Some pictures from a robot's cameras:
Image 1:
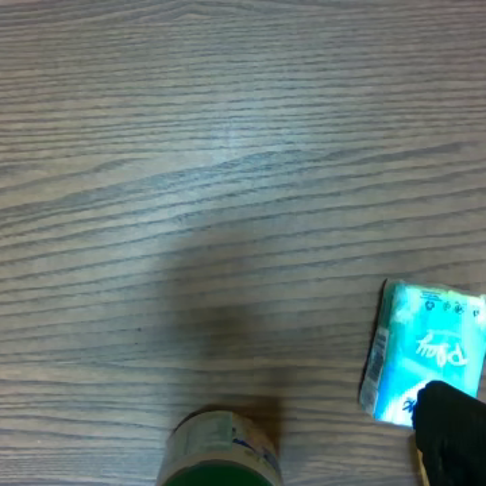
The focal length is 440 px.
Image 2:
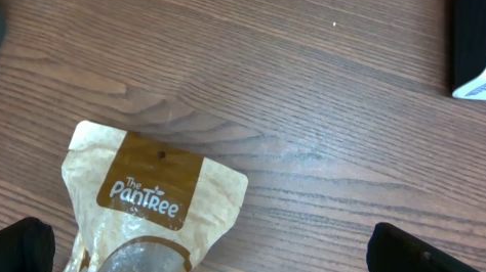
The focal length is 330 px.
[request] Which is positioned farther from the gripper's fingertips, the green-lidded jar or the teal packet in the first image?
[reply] The teal packet
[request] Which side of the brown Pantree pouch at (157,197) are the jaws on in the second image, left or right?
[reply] Right
